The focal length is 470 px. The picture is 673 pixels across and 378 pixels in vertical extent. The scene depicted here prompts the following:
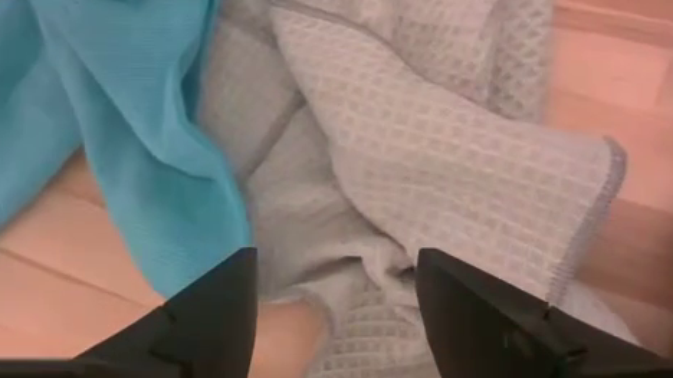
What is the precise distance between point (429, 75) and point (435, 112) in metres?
0.030

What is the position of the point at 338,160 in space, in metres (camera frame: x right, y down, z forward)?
(0.000, -0.013, 0.219)

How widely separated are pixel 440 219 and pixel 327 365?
0.324 feet

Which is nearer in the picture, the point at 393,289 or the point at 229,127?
the point at 393,289

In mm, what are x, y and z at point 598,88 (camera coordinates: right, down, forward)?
(127, -49, 239)

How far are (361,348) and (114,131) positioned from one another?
0.177 metres

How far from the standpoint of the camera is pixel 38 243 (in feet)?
0.859

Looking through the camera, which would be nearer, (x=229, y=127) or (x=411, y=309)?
(x=411, y=309)

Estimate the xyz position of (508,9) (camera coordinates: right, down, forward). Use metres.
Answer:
(0.083, -0.088, 0.235)

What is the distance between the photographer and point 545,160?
0.197m

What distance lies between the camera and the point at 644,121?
236 millimetres

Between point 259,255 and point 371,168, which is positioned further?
point 259,255

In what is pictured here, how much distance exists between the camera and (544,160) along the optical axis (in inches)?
7.75

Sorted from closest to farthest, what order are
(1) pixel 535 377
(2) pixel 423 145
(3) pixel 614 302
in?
(1) pixel 535 377 < (2) pixel 423 145 < (3) pixel 614 302

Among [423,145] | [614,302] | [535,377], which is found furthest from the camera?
[614,302]

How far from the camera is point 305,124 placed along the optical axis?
0.818 feet

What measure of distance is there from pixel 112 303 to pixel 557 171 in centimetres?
23.6

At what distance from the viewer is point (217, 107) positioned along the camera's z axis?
10.03 inches

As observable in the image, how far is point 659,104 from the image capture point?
0.237 metres

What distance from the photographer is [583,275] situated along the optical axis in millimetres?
233

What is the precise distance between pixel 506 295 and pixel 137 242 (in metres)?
0.208

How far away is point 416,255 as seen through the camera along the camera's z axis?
211mm

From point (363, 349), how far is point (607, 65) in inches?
7.31
